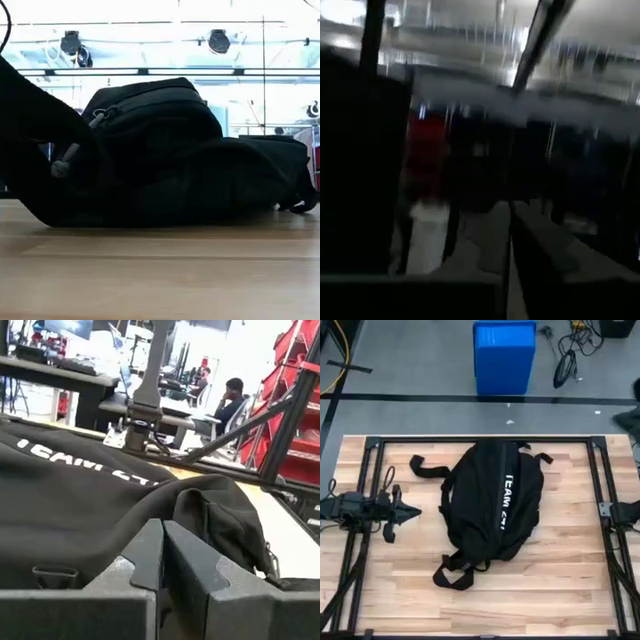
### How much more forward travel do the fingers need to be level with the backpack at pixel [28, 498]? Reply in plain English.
That'd be 17.4 cm.

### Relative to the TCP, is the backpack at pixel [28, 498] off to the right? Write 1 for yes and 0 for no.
0

